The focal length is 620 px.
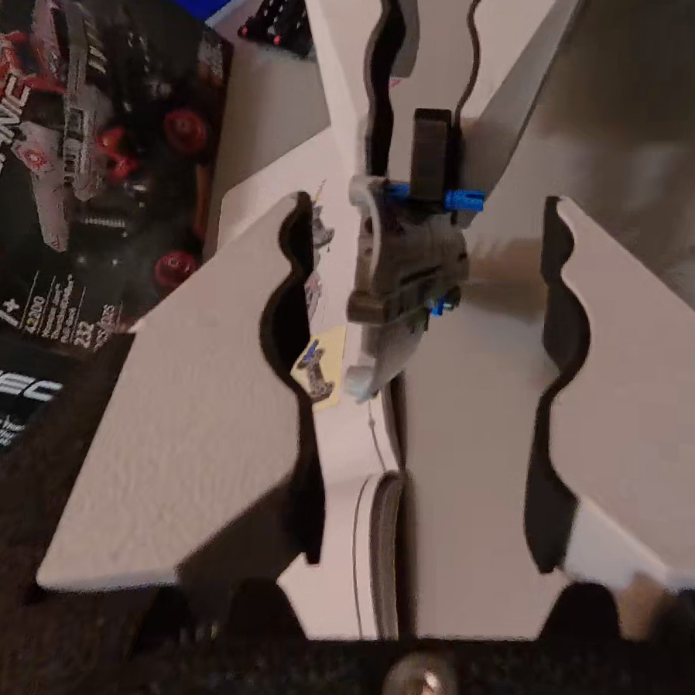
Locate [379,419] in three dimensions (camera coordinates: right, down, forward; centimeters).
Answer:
(1.5, 2.5, 24.1)

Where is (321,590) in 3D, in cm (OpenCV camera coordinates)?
(-0.6, 8.0, 23.0)

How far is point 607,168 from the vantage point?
0.684 ft

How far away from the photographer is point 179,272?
14.67 inches

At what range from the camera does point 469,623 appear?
205 mm

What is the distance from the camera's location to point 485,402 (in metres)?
0.221

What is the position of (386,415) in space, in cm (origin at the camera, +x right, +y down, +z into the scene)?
(1.7, 2.3, 24.1)

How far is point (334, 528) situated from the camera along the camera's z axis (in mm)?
230

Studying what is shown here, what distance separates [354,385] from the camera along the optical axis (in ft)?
0.469

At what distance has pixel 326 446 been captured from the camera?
259 millimetres

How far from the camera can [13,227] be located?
12.18 inches

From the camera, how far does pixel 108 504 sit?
0.076 metres
